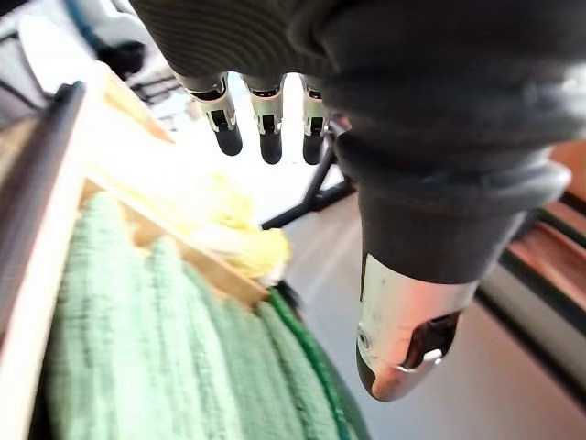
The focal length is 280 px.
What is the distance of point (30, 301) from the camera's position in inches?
3.98

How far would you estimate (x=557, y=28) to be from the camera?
38 millimetres

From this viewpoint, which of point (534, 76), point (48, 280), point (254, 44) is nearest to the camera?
point (534, 76)

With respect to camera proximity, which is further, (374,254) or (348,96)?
(374,254)

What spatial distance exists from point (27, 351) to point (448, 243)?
134mm

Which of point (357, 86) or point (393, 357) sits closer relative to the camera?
point (357, 86)

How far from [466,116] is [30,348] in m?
0.142

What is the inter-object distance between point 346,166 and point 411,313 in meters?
0.046

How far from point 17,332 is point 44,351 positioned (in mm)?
21

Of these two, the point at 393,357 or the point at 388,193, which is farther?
the point at 393,357

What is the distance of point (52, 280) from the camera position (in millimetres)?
114

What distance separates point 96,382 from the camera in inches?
4.32

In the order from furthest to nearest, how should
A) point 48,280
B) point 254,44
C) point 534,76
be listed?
1. point 48,280
2. point 254,44
3. point 534,76

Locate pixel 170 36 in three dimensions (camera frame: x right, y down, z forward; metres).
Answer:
(-0.035, -0.052, 0.075)

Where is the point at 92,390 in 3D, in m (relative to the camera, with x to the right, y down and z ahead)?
(-0.081, 0.063, 0.107)

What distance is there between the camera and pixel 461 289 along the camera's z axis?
0.072 meters

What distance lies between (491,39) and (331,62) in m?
0.032

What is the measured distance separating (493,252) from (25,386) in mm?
142

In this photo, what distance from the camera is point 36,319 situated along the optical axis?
100 millimetres

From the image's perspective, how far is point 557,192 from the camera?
56 mm

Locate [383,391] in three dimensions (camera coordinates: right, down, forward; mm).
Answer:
(30, 60, 101)

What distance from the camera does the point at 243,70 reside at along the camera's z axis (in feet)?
0.269

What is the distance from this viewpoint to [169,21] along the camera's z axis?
0.070 m
